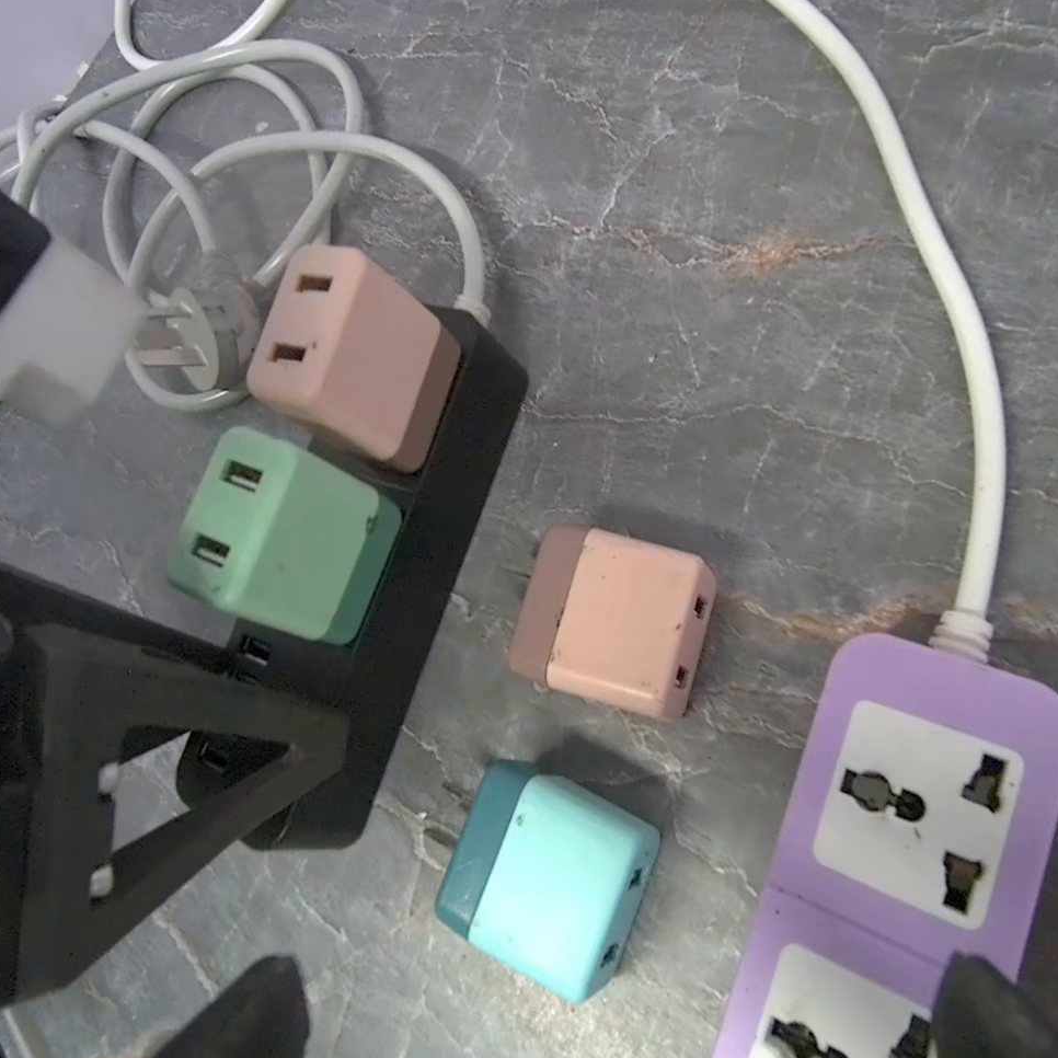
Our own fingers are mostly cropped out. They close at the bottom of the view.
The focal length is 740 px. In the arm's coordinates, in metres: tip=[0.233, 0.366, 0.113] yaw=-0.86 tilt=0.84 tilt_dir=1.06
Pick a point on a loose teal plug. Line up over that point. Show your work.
Loose teal plug: pixel (554, 890)
Spot straight below the gripper: (753, 912)
Gap right in the picture ≈ -0.042 m
Gap up in the picture ≈ 0.006 m
Picture right, in the arm's axes = (cos(yaw), sin(yaw)) = (cos(-0.86), sin(-0.86)) = (0.652, -0.758)
Picture up, in the arm's axes = (-sin(yaw), cos(yaw)) = (0.758, 0.652)
Move = gap right · picture right + gap up · picture up = -0.042 · (0.652, -0.758) + 0.006 · (0.758, 0.652) = (-0.023, 0.036) m
New position = tip + move = (0.233, 0.366) + (-0.023, 0.036) = (0.210, 0.402) m
Distance to move = √((-0.023)² + 0.036²) = 0.043 m
Lined up already (within 0.02 m)? 0.043 ≥ 0.02, so no
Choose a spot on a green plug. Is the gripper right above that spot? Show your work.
Green plug: pixel (284, 538)
Spot straight below the gripper: (753, 912)
Gap right in the picture ≈ -0.093 m
Gap up in the picture ≈ 0.082 m
Picture right, in the arm's axes = (cos(yaw), sin(yaw)) = (cos(-0.86), sin(-0.86)) = (0.652, -0.758)
Picture up, in the arm's axes = (-sin(yaw), cos(yaw)) = (0.758, 0.652)
Move = gap right · picture right + gap up · picture up = -0.093 · (0.652, -0.758) + 0.082 · (0.758, 0.652) = (0.002, 0.124) m
New position = tip + move = (0.233, 0.366) + (0.002, 0.124) = (0.235, 0.490) m
Distance to move = √(0.002² + 0.124²) = 0.124 m
Lined up (within 0.02 m)? 0.124 ≥ 0.02, so no
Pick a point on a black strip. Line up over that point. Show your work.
Black strip: pixel (448, 582)
Spot straight below the gripper: (753, 912)
Gap right in the picture ≈ -0.084 m
Gap up in the picture ≈ 0.087 m
Picture right, in the arm's axes = (cos(yaw), sin(yaw)) = (cos(-0.86), sin(-0.86)) = (0.652, -0.758)
Picture up, in the arm's axes = (-sin(yaw), cos(yaw)) = (0.758, 0.652)
Move = gap right · picture right + gap up · picture up = -0.084 · (0.652, -0.758) + 0.087 · (0.758, 0.652) = (0.011, 0.120) m
New position = tip + move = (0.233, 0.366) + (0.011, 0.120) = (0.244, 0.486) m
Distance to move = √(0.011² + 0.120²) = 0.121 m
Lined up already (within 0.02 m)? 0.121 ≥ 0.02, so no
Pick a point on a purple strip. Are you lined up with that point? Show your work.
Purple strip: pixel (864, 918)
Spot straight below the gripper: (753, 912)
Gap right in the picture ≈ 0.029 m
Gap up in the picture ≈ 0.003 m
Picture right, in the arm's axes = (cos(yaw), sin(yaw)) = (cos(-0.86), sin(-0.86)) = (0.652, -0.758)
Picture up, in the arm's axes = (-sin(yaw), cos(yaw)) = (0.758, 0.652)
Move = gap right · picture right + gap up · picture up = 0.029 · (0.652, -0.758) + 0.003 · (0.758, 0.652) = (0.021, -0.020) m
New position = tip + move = (0.233, 0.366) + (0.021, -0.020) = (0.254, 0.346) m
Distance to move = √(0.021² + (-0.020)²) = 0.029 m
Lined up (within 0.02 m)? 0.029 ≥ 0.02, so no
